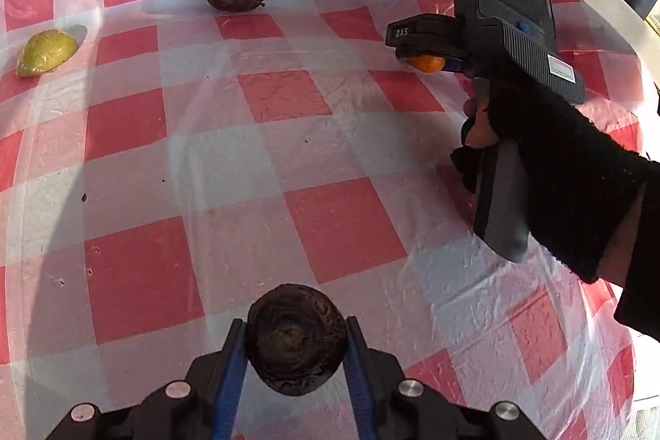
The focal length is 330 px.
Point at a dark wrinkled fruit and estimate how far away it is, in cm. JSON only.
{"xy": [296, 340], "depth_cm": 10.5}
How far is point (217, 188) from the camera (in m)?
0.17
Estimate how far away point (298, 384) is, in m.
0.10
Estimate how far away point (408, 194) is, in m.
0.20
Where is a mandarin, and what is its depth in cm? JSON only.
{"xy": [426, 63], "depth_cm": 25.4}
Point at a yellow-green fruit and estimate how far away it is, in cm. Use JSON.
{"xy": [47, 54], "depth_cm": 18.1}
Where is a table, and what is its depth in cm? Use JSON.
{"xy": [150, 271], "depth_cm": 14.8}
